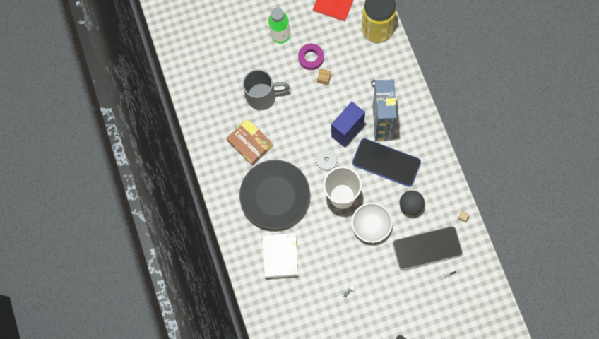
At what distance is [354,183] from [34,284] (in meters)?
1.219

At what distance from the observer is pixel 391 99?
1802 millimetres

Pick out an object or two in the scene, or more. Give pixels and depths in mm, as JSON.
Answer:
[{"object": "block", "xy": [324, 77], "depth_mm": 1975}]

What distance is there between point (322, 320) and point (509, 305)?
0.413m

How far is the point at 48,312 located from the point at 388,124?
1.318 m

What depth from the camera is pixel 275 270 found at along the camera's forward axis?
1.866 meters

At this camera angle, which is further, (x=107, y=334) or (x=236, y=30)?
(x=107, y=334)

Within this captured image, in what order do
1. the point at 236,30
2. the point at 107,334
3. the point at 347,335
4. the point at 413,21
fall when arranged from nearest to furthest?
1. the point at 347,335
2. the point at 236,30
3. the point at 107,334
4. the point at 413,21

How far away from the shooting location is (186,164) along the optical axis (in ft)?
8.732

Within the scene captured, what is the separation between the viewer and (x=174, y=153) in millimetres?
2523

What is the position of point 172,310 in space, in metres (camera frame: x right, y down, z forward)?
(-0.231, 0.256, 1.528)

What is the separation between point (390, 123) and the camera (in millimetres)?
1831

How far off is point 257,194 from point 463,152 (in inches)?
36.52

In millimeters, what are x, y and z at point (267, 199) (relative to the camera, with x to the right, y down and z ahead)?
(-74, 69, 1932)

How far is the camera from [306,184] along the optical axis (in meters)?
1.918

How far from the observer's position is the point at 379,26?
192.2 centimetres

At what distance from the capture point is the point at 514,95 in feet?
8.750
